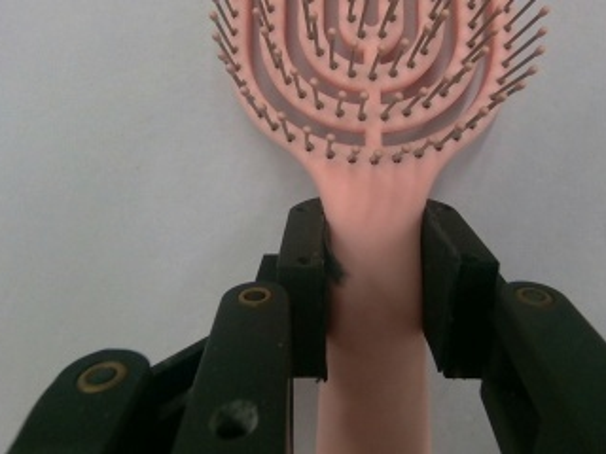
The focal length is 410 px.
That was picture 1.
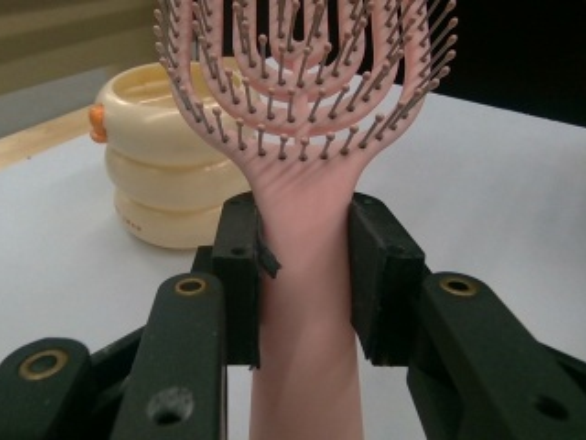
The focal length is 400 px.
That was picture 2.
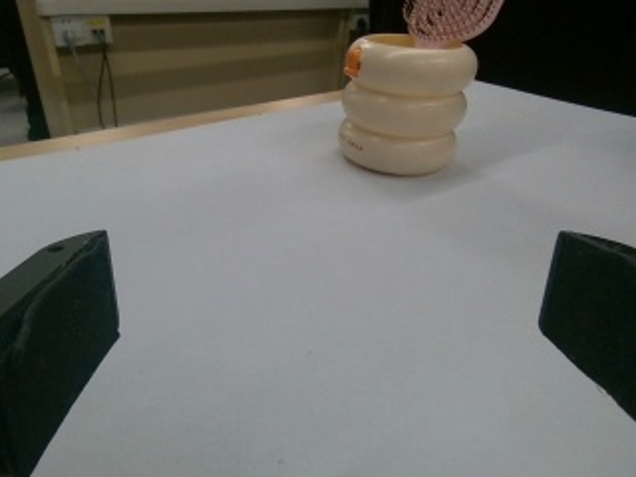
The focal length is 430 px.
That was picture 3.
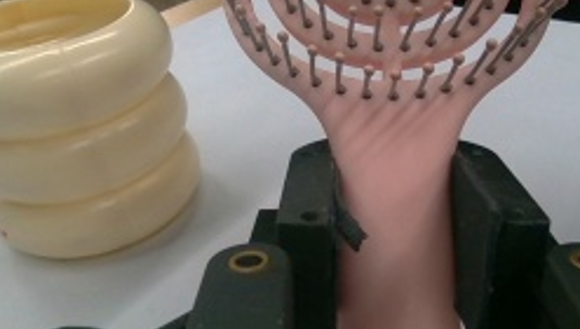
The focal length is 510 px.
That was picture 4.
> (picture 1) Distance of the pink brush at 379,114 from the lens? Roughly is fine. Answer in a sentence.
The distance between the lens and the pink brush at 379,114 is 9 centimetres.
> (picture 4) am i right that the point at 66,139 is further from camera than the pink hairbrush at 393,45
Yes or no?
yes
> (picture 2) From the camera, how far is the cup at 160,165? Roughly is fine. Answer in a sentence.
The cup at 160,165 sits 22 centimetres from the camera.
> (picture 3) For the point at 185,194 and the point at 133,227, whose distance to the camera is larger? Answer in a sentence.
From the camera's viewpoint, the farther of the point at 185,194 and the point at 133,227 is the point at 185,194.
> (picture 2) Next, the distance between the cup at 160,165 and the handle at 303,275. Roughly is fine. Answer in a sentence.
The vector from the cup at 160,165 to the handle at 303,275 has a length of 15 centimetres.
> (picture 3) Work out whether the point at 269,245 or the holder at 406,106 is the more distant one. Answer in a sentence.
For the point at 269,245 versus the holder at 406,106, the deeper object is the holder at 406,106.
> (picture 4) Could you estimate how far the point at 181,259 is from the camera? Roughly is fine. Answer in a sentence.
The z-distance from the camera to the point at 181,259 is 24 centimetres.
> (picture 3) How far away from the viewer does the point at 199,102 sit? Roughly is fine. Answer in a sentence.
Judging by eye, the point at 199,102 is 160 centimetres from the camera.
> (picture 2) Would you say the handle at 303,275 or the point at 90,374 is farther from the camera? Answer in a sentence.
Checking the handle at 303,275 against the point at 90,374, the farther from the camera turns out to be the handle at 303,275.
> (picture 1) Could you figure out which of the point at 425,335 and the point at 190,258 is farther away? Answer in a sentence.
Between the point at 425,335 and the point at 190,258, the object deeper in the scene is the point at 190,258.
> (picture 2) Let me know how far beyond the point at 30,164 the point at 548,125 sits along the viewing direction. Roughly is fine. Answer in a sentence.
The depth gap between the point at 30,164 and the farther point at 548,125 is 12 centimetres.
